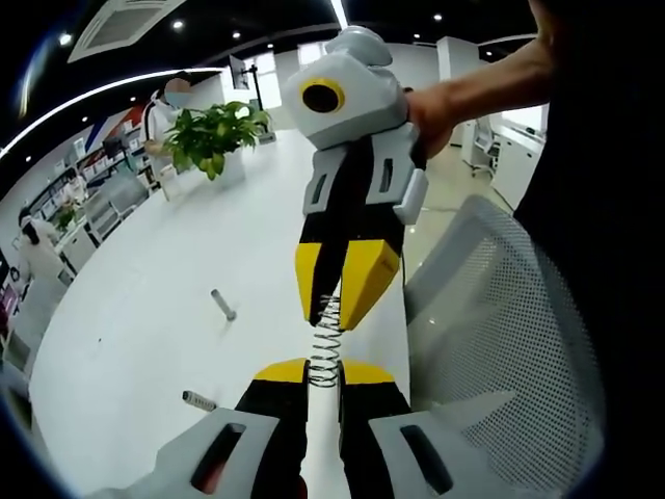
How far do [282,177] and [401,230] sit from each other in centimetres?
66.6

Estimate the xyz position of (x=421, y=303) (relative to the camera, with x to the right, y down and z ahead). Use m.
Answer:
(0.133, 0.062, 0.285)

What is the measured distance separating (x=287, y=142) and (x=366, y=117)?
1211mm

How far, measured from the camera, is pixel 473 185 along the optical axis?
2215 mm

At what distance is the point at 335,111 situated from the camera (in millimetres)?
117

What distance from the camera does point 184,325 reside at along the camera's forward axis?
0.29 metres

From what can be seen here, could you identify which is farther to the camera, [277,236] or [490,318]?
[277,236]

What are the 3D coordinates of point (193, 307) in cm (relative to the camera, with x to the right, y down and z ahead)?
(-22.5, 8.1, 31.8)

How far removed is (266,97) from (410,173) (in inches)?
243.02

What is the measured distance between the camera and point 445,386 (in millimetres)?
208

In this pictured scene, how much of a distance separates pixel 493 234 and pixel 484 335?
11.1 centimetres

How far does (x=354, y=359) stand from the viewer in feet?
0.78

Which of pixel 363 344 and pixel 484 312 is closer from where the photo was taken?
pixel 484 312

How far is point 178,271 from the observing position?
39.0 cm

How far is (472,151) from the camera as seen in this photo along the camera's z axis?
236.6cm

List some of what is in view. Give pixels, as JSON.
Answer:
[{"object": "spring", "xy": [325, 348]}, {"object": "mesh chair", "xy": [499, 333]}]

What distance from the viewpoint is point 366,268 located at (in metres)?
0.10

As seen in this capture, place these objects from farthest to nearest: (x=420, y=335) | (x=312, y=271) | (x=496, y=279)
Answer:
(x=420, y=335), (x=496, y=279), (x=312, y=271)
